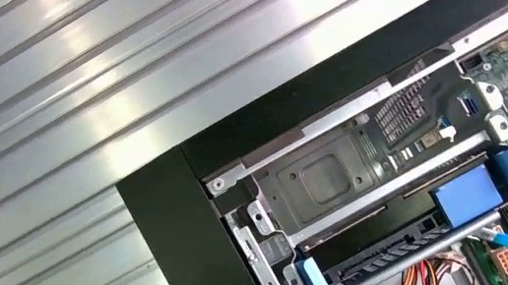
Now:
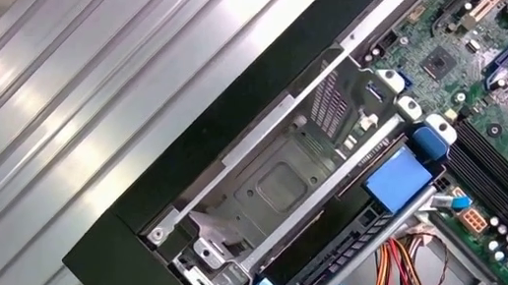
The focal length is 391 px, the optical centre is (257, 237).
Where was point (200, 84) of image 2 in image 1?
[272, 55]
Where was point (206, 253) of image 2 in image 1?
[258, 217]
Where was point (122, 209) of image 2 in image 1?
[190, 150]
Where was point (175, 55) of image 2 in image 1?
[255, 20]
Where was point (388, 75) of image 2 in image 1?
[488, 89]
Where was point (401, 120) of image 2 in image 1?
[487, 138]
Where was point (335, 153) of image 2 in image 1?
[386, 160]
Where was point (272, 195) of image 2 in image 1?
[313, 184]
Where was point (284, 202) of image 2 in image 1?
[323, 195]
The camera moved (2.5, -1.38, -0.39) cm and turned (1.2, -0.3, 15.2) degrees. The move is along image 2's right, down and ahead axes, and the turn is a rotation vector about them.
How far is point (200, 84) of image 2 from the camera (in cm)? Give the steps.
Match in image 1: (272, 55)
Lens distortion: small
Corrected for the turn = (272, 55) rotated by (-1.2, 0.3, -15.2) degrees = (227, 67)
Parallax in x = 227 - 200 = 27 px
Pixels from centre = 227 - 257 = -30 px
Depth = (focal length * move right - pixels from centre * move ahead) / parallax = (391 * 2.5 - (-30) * (-0.39)) / 27 = (977.5 - 11.7) / 27 = 965.8 / 27 = 35.8 cm
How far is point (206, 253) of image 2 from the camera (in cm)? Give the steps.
Match in image 1: (258, 217)
Lens distortion: small
Corrected for the turn = (258, 217) rotated by (-1.2, 0.3, -15.2) degrees = (256, 225)
Parallax in x = 256 - 206 = 50 px
Pixels from centre = 256 - 257 = -1 px
Depth = (focal length * move right - pixels from centre * move ahead) / parallax = (391 * 2.5 - (-1) * (-0.39)) / 50 = (977.5 - 0.39) / 50 = 977.11 / 50 = 19.5 cm
